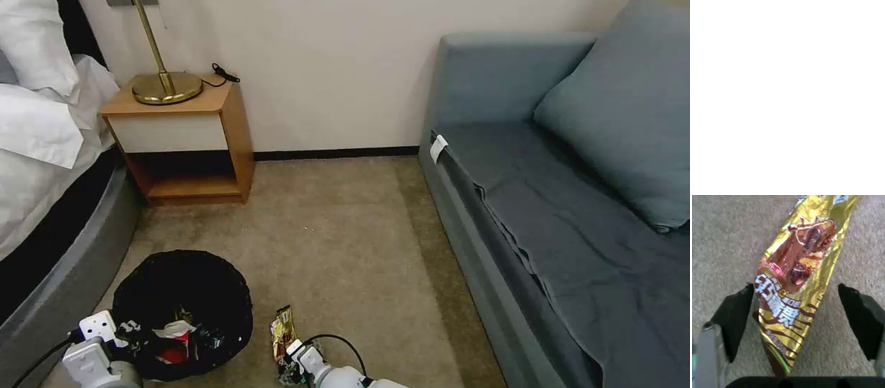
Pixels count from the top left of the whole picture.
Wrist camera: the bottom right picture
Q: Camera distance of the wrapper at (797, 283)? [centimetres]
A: I'd estimate 13.5 centimetres.
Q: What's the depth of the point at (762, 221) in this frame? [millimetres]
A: Depth: 165 millimetres.
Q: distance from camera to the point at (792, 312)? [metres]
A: I'd say 0.123 metres.
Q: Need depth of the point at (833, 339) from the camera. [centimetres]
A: 13.5 centimetres or so.
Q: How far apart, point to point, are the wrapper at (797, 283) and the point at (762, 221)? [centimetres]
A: About 8.0 centimetres, straight-line.
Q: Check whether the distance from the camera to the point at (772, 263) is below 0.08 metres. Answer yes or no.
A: no
